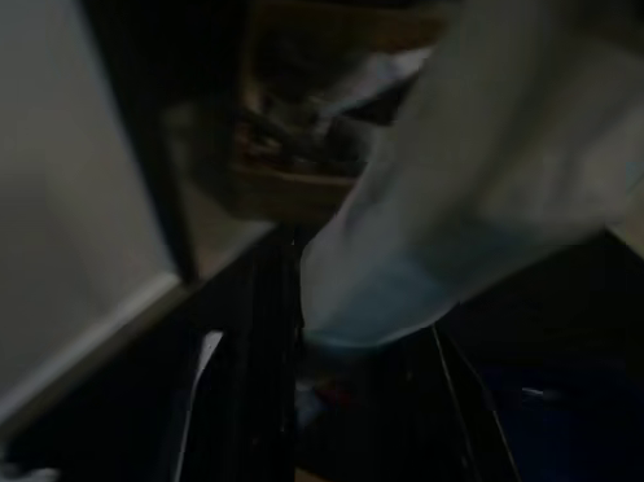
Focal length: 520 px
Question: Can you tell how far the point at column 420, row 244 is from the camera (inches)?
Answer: 3.4in

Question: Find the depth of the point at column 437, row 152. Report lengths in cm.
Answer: 7.9cm

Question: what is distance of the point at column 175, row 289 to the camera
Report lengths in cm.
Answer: 73.0cm

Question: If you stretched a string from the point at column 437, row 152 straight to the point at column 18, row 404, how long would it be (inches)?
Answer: 27.8in

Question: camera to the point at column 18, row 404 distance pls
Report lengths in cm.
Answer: 62.4cm

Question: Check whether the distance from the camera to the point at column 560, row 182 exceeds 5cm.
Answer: yes

